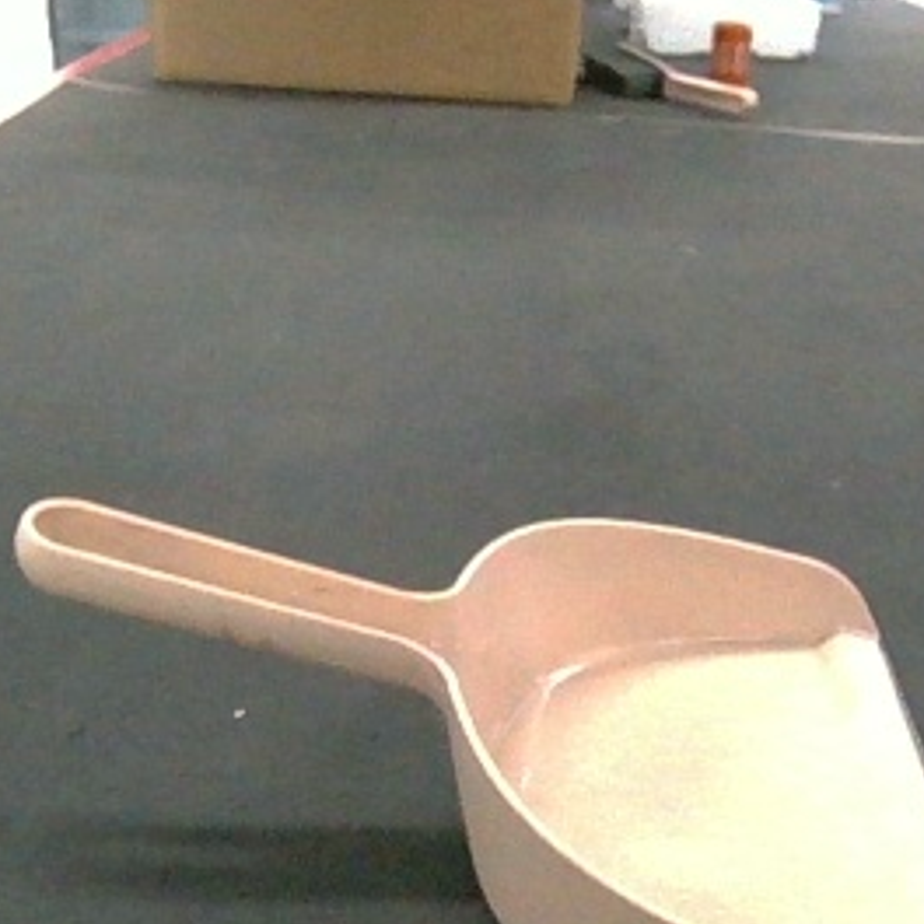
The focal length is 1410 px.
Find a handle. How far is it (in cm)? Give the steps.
Location: (145, 568)
Opposite edges: (19, 534), (432, 645)
Size in the image = sqrt((432 - 19)**2 + (645 - 534)**2) = 428 px
Physical size ~ 11.9 cm
Depth = focal length * physical size / size in the image = 1410 * 11.9 / 428 = 39.2 cm
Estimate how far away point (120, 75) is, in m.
1.577
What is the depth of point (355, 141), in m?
1.325
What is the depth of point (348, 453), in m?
0.689
